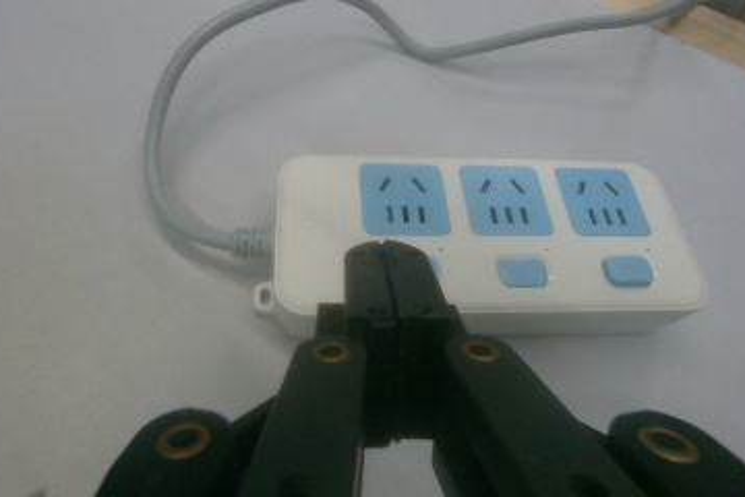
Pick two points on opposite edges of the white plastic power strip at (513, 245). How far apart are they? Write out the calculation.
Actual size ≈ 16.4 cm
Edge pixels: (273, 240), (689, 250)
Apparent size = √((689 - 273)² + (250 - 240)²) = 416 px
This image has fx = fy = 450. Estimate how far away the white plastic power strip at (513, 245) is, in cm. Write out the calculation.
Distance = focal length · actual size / apparent size = 450 · 16.4 / 416 = 17.7 cm
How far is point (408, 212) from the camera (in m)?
0.176
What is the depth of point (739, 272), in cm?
21.3
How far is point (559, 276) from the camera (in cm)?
16.8
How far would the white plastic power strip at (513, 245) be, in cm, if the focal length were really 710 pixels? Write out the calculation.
Distance = focal length · actual size / apparent size = 710 · 16.4 / 416 = 28.0 cm
